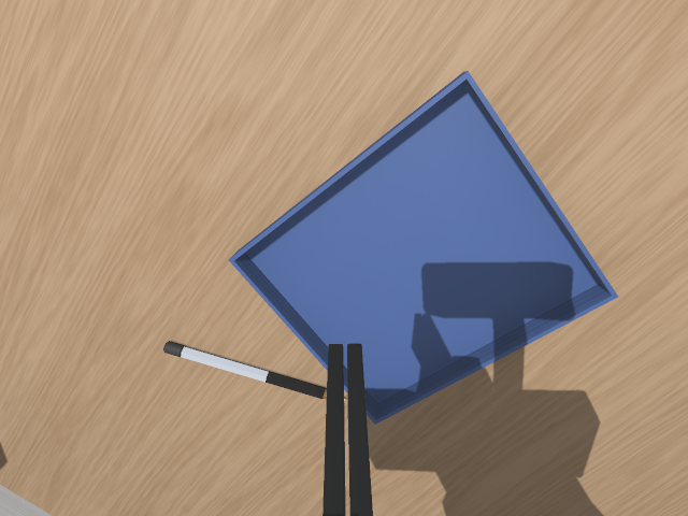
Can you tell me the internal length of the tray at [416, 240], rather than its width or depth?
Approx. 14.4 cm.
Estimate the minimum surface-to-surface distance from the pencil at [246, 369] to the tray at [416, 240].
Approx. 1.2 cm.
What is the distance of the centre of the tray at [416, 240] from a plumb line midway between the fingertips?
Approx. 3.1 cm.
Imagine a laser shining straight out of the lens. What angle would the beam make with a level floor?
Approx. 67 deg.
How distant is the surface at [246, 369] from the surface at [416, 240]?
Approx. 13.3 cm.
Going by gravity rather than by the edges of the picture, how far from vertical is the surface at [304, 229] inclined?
Approx. 90 deg.
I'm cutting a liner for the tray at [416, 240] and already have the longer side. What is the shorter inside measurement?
Approx. 12.5 cm.
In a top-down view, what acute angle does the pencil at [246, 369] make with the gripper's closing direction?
Approx. 15 deg.
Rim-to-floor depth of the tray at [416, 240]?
Approx. 1.5 cm.
